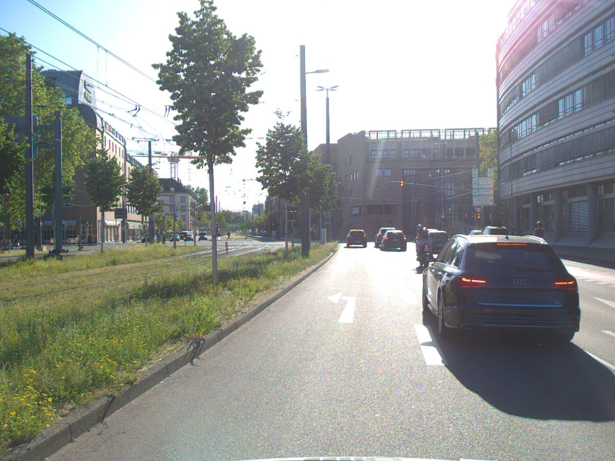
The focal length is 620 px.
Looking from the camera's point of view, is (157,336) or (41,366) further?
(157,336)

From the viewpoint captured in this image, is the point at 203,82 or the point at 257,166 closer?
the point at 203,82

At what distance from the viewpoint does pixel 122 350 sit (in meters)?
6.64

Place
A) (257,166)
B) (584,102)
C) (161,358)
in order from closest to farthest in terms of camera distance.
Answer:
(161,358)
(257,166)
(584,102)

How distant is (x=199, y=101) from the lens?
1290 cm

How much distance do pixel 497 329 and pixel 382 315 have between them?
373 cm

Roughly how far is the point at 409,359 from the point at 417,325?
2.57 m

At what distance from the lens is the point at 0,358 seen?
726 centimetres

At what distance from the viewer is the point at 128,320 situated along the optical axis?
27.5 ft

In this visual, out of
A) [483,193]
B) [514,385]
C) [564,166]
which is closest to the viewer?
[514,385]

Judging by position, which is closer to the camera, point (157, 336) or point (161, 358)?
point (161, 358)

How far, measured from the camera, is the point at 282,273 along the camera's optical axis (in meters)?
18.1

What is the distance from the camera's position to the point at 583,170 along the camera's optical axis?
41255mm

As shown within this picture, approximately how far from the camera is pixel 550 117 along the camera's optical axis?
4704 cm

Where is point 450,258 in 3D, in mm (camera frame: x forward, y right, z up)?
(9622, 2231, -411)

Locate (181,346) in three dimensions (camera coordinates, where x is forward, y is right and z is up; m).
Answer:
(7.59, -1.53, -1.34)

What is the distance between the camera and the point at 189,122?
13.9 m

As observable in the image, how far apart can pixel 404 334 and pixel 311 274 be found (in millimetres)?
11116

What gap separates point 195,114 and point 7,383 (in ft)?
26.0

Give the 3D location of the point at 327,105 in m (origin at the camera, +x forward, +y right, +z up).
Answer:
(58.25, 1.89, 11.19)

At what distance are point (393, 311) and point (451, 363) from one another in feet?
14.9

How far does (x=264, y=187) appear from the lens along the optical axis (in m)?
24.9

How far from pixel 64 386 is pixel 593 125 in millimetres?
41270
